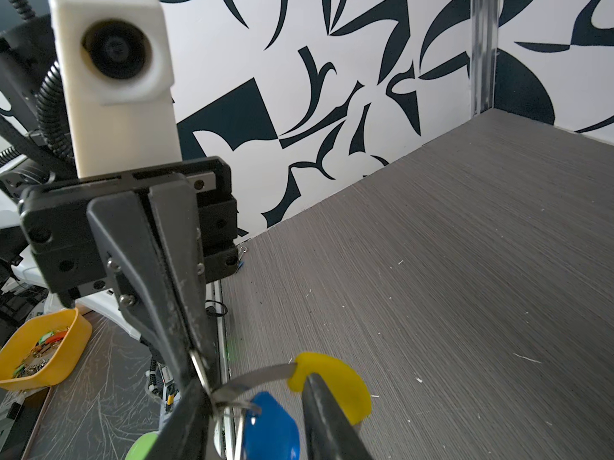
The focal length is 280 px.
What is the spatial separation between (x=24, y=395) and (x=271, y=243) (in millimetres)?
646

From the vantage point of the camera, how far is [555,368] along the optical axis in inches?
14.39

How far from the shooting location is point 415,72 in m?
0.681

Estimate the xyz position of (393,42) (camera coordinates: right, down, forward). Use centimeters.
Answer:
(17.2, -36.8, 62.8)

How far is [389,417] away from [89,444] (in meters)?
0.496

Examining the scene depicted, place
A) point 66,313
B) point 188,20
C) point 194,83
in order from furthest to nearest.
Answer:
point 66,313 → point 194,83 → point 188,20

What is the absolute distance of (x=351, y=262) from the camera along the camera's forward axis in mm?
546

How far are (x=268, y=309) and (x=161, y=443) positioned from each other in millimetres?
485

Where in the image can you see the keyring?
(255, 374)

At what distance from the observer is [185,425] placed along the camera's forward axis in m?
0.063

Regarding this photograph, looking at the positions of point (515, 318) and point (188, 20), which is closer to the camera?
point (515, 318)

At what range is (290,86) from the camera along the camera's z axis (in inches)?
23.62

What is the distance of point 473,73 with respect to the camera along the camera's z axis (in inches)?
28.38

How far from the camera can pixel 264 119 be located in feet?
2.028

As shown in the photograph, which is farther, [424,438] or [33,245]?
[424,438]

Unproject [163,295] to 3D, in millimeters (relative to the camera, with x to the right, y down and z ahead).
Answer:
(-53, 22, 97)

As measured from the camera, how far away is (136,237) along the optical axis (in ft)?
0.349

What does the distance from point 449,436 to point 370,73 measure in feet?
1.999
